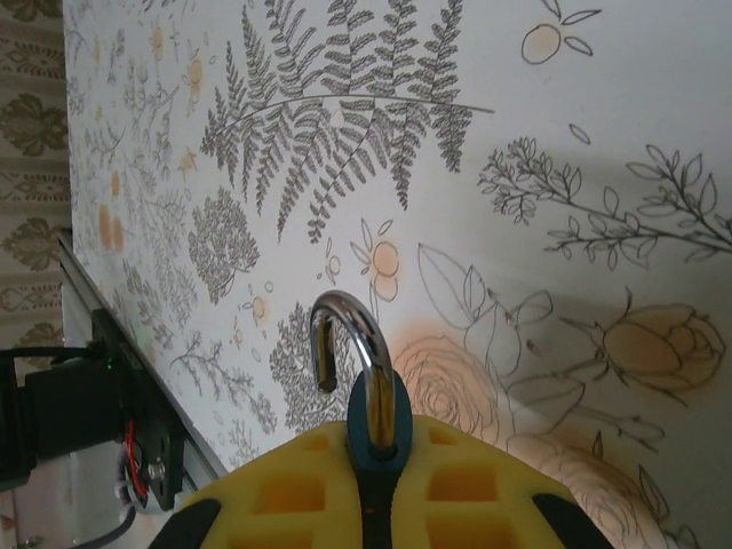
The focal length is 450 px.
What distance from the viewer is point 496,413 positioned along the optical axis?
10.9 centimetres

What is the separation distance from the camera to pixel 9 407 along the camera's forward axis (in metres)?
0.279

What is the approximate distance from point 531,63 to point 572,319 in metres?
0.055

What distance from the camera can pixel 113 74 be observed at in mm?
318

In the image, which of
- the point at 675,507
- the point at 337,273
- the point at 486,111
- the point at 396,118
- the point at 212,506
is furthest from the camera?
the point at 337,273

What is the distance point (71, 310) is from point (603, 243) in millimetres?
605

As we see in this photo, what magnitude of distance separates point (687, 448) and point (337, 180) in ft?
0.370

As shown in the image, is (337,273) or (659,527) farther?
(337,273)

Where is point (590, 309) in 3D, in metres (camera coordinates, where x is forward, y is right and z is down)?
(0.090, 0.045, 0.007)

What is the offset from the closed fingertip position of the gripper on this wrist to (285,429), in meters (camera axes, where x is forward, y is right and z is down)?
(0.092, -0.036, 0.029)

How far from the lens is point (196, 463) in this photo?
26.9 cm

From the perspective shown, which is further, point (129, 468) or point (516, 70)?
point (129, 468)

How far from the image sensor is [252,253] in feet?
0.628

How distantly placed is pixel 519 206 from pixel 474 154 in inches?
0.69

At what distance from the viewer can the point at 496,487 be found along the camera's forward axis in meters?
0.067

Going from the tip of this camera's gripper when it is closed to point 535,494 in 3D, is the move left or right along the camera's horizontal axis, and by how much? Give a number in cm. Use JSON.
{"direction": "right", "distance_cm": 2.3}

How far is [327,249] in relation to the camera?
153 millimetres

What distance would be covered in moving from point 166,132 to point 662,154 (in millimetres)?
249

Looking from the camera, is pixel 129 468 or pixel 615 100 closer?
pixel 615 100

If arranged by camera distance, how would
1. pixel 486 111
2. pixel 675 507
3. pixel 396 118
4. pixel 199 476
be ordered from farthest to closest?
1. pixel 199 476
2. pixel 396 118
3. pixel 486 111
4. pixel 675 507

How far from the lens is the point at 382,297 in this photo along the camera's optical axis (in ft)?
0.443

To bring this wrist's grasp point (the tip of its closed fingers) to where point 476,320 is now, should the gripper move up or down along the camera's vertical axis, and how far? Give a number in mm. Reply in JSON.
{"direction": "up", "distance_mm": 24}

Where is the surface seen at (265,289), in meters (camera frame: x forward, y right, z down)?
(0.186, -0.043, 0.007)

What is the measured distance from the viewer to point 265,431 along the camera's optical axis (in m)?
0.197

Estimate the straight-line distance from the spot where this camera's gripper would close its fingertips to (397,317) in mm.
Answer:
45

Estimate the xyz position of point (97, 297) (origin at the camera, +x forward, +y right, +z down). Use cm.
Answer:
(42.3, -26.0, 2.3)
